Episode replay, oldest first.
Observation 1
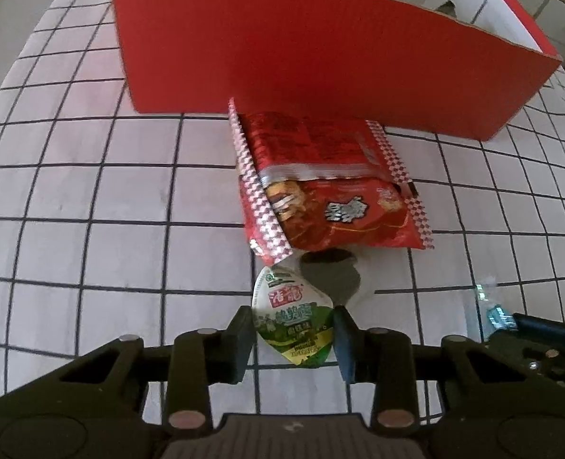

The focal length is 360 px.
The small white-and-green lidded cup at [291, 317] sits 142 millimeters from the camera.
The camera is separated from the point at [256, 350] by 172 millimeters.
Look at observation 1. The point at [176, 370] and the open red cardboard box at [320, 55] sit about 167 millimeters from each other.
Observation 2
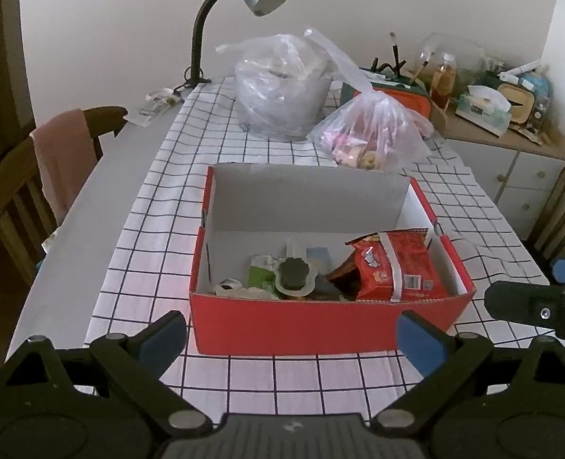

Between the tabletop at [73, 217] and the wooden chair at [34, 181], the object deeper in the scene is the wooden chair.
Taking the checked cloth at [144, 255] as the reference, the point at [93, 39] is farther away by 412 millimeters.
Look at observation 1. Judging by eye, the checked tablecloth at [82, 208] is 184 millimeters from the camera.
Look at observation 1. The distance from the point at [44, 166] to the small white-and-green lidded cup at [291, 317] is 181 millimeters.
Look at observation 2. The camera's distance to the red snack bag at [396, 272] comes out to 334 millimeters.
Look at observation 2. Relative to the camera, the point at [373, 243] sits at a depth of 365 millimeters.
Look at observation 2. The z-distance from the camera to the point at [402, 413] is 60 millimeters.
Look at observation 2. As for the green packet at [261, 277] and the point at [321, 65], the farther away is the point at [321, 65].
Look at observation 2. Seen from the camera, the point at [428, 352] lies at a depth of 102 millimeters.
